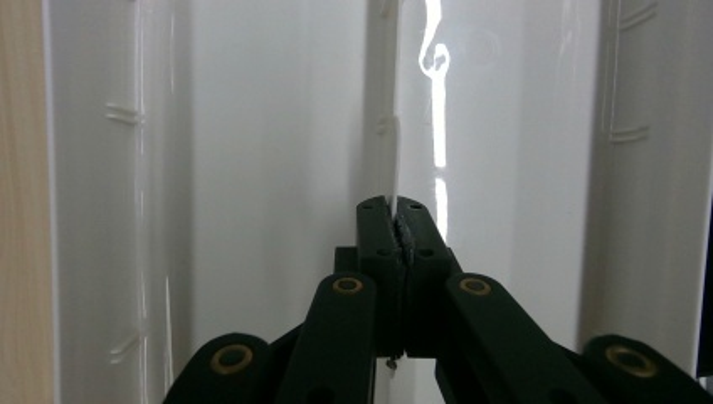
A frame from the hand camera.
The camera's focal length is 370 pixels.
distance from camera to pixel (44, 298)?
a) 13.9 cm
b) 26.8 cm
Answer: b)
Tell me the distance from the viewpoint to pixel (41, 192).
a) 75.1 cm
b) 126.7 cm
c) 26.4 cm
d) 44.5 cm
Answer: c)
50 cm: is pixel (26, 31) farther than that from the camera?
a) Yes
b) No
Answer: b)
What depth would a depth sensor at the camera report for pixel (39, 101)?
a) 50.7 cm
b) 13.5 cm
c) 26.1 cm
Answer: c)
